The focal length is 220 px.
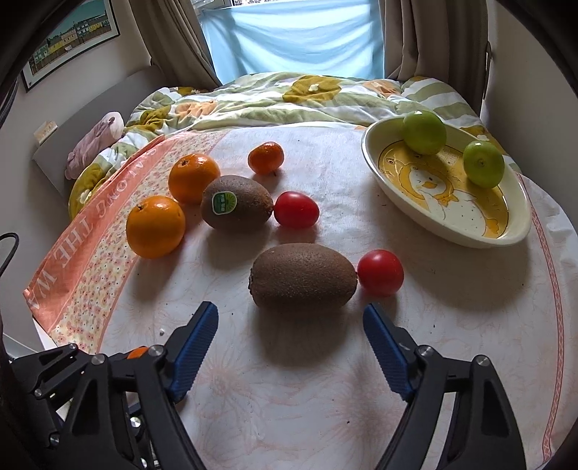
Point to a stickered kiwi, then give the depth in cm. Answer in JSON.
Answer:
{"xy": [237, 202], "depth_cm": 16.1}

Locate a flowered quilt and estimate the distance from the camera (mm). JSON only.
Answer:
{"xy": [289, 97], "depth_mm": 758}

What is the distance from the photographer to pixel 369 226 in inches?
6.80

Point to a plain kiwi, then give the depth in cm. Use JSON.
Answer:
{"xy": [303, 276], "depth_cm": 11.9}

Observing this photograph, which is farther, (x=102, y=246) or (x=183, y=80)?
(x=183, y=80)

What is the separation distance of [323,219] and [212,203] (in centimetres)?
9.1

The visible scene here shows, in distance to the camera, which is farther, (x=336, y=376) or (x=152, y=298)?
(x=152, y=298)

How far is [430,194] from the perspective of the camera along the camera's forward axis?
0.575ft

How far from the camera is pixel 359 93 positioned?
2.053 feet

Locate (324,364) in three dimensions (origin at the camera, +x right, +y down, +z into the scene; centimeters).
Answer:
(2.1, 7.2, 12.1)

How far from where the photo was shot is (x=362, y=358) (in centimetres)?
11.9

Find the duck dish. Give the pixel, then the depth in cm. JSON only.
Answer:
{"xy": [448, 231], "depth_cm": 12.3}

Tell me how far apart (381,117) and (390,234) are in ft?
2.059

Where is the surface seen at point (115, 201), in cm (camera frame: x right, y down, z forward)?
(-27.9, -7.3, 26.9)

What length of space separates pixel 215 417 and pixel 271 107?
34.75 inches

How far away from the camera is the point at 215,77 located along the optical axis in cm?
114.0

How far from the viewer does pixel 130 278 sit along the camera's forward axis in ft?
0.592

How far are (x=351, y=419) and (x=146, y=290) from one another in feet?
0.635

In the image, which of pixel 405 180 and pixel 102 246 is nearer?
pixel 405 180

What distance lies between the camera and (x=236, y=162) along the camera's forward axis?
0.255 meters

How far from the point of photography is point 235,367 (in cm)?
12.7
